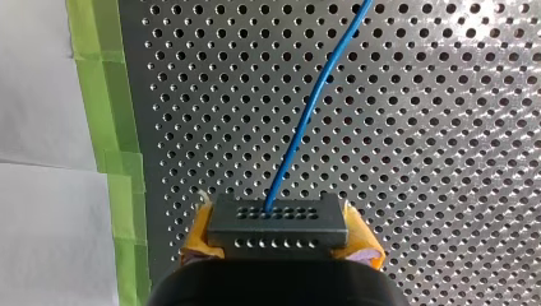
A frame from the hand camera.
Along the camera's viewing axis, the point at (x=118, y=117) is 39.3cm out.
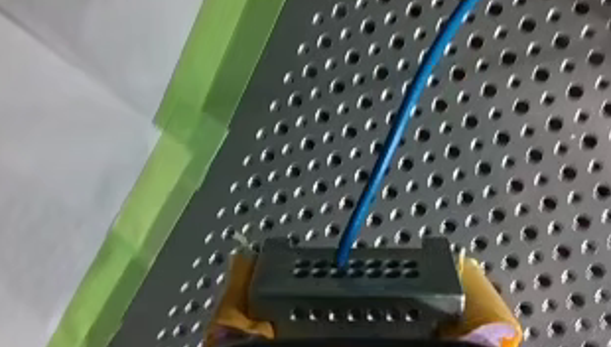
Along the camera's viewing axis, the point at (x=580, y=265) is 31.9cm out.
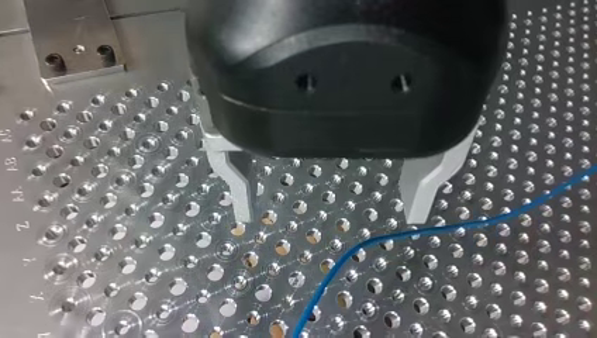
Along the camera's viewing axis, the point at (x=195, y=168) is 25.7cm out.
